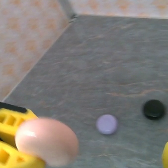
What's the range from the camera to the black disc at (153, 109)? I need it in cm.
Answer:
42.8 cm
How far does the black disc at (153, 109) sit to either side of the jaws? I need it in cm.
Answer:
right 19.6 cm
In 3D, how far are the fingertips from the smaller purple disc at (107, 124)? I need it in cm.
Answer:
38.4 cm
